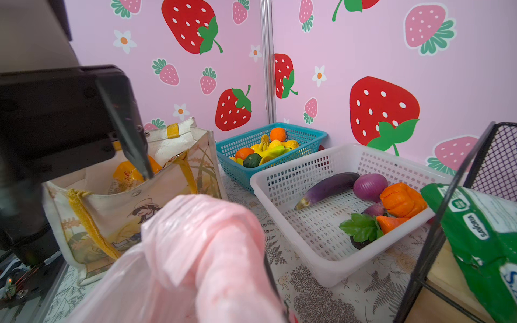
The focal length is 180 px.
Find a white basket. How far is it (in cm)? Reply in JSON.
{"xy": [309, 227], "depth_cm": 40.7}
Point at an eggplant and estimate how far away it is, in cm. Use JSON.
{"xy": [338, 183], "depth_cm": 47.6}
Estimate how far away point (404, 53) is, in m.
0.39
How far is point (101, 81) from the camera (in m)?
0.13
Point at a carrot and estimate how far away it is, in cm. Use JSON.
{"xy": [388, 223], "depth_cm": 31.2}
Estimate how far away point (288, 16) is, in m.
0.66
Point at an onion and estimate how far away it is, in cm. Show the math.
Pixel: (370, 184)
Endpoints: (363, 199), (376, 173)
Apparent span = sqrt((376 - 363)^2 + (199 - 173)^2) = 29 px
Real span ≈ 6.6 cm
Distance = focal length * real span / apparent span = 180 * 6.6 / 29 = 41.0 cm
